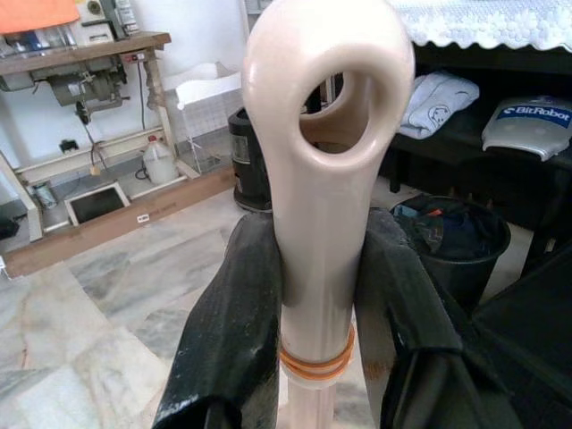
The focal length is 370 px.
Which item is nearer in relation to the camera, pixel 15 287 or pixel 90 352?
pixel 90 352

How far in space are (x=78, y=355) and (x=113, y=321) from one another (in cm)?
12.6

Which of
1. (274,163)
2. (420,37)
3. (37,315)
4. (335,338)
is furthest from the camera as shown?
(37,315)

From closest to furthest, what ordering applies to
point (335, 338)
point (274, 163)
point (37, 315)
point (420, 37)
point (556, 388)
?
point (274, 163) < point (335, 338) < point (556, 388) < point (420, 37) < point (37, 315)

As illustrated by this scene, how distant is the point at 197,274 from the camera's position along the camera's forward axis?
4.062ft

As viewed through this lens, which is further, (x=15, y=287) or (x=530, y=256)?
(x=15, y=287)

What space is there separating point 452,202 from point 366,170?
3.206 feet

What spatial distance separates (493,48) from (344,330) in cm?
93.2

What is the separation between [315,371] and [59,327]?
4.165 feet

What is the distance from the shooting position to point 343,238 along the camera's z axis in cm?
7.7

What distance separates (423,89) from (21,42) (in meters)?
1.411

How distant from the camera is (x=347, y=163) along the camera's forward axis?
0.216 feet

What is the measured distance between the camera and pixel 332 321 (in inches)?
3.74

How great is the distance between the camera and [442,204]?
952mm

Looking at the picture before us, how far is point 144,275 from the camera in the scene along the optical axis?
1267 mm

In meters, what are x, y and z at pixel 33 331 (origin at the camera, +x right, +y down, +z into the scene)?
(-0.786, 0.358, 1.116)

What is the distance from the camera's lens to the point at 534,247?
98.7cm

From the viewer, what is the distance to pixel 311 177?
6.6 cm

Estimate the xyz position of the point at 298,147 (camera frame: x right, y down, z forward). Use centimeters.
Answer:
(0.1, -1.2, 6.3)

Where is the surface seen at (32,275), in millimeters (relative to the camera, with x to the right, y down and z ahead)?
(-950, 227, 1344)

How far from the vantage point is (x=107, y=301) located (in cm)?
118.2

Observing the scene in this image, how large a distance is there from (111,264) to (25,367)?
422 millimetres
